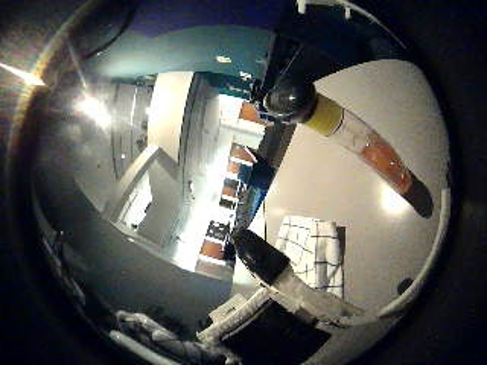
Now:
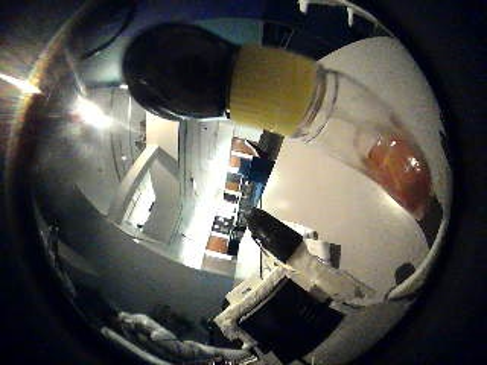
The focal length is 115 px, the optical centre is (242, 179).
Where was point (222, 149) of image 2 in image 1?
[222, 154]
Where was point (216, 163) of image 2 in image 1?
[215, 168]
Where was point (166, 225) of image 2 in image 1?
[162, 227]
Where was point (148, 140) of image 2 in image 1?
[149, 140]
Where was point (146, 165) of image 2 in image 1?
[146, 165]
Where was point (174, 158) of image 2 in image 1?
[174, 160]
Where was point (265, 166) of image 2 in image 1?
[266, 172]
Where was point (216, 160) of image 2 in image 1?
[215, 165]
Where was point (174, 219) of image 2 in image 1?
[170, 221]
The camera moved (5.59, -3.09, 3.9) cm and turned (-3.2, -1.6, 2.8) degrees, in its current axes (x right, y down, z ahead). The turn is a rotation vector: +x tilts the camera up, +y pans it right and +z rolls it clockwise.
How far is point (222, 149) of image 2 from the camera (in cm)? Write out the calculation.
Match in image 1: (222, 154)
Lens distortion: small
Corrected for the turn = (222, 154) rotated by (3.2, 1.6, -2.8) degrees = (224, 148)
Shift in x = 224 − 222 = 2 px, too small to triangulate
Estimated depth ≈ 574.8 cm
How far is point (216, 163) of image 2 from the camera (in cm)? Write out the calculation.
Match in image 1: (215, 168)
Lens distortion: small
Corrected for the turn = (215, 168) rotated by (3.2, 1.6, -2.8) degrees = (218, 163)
Shift in x = 218 − 216 = 2 px, too small to triangulate
Estimated depth ≈ 599.0 cm
